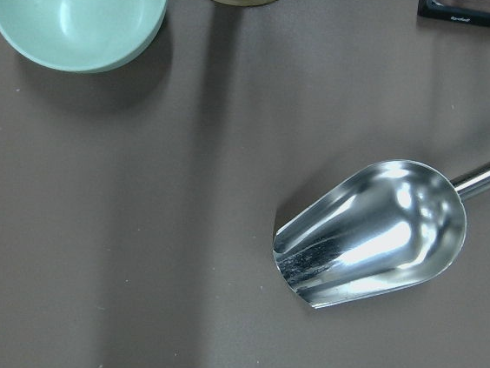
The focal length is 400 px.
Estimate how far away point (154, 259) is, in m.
0.35
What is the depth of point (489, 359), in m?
0.34
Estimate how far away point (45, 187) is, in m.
0.35
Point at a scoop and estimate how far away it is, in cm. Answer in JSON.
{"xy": [374, 231], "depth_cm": 32.4}
